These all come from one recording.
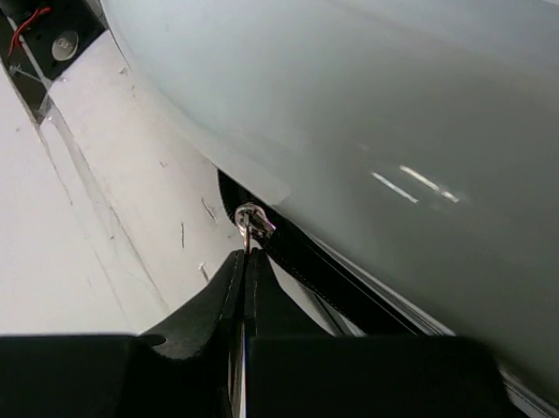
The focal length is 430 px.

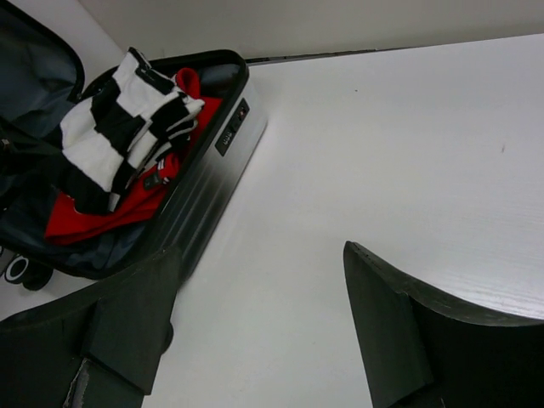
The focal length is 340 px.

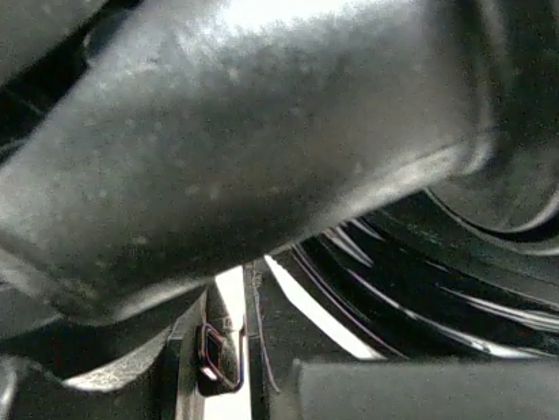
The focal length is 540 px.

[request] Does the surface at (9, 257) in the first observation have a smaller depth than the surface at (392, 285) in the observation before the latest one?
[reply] No
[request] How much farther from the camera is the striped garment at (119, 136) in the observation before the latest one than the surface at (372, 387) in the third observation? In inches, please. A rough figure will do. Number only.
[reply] 17
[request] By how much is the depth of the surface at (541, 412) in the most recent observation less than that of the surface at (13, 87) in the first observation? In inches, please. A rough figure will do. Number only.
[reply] 14
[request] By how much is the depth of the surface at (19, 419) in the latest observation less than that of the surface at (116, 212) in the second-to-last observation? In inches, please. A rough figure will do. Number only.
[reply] 18
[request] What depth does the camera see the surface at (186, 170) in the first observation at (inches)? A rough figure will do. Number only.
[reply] 12
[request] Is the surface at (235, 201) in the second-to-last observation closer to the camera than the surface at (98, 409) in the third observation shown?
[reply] No
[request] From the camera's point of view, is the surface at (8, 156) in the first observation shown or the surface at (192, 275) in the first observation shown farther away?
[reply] surface at (8, 156) in the first observation shown
